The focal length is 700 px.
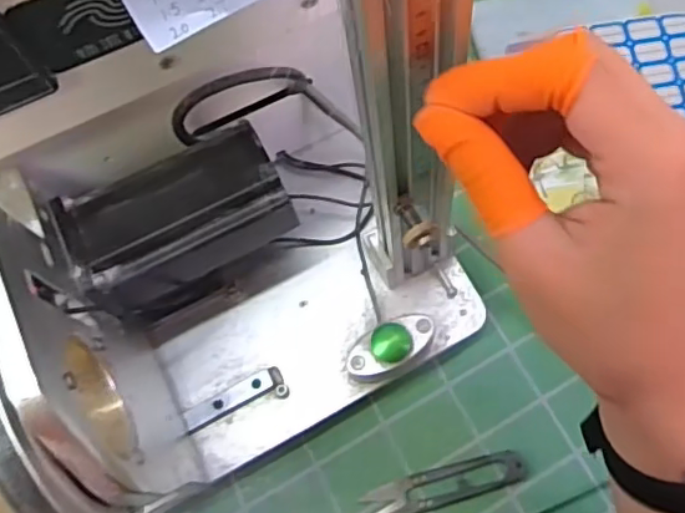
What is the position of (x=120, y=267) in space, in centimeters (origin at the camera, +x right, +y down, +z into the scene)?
(-11.2, 0.4, 38.4)

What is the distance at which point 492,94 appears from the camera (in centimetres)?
22.2

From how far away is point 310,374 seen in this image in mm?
453

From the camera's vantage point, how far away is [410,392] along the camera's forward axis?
1.512ft

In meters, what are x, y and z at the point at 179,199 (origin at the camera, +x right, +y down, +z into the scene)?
(-0.083, -0.032, 0.385)

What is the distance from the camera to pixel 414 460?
44.8cm

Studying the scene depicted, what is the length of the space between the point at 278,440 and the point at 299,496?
0.038 metres

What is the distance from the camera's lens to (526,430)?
442mm

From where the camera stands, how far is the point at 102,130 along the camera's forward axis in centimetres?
41.2

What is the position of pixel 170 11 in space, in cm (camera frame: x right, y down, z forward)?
(-6.2, -9.2, 26.5)

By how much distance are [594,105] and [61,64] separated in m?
0.202

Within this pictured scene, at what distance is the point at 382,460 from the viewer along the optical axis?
0.449 m

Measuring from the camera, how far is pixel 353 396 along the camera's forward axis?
44.3 centimetres

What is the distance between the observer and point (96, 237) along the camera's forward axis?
0.382 meters

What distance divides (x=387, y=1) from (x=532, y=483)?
1.085 ft
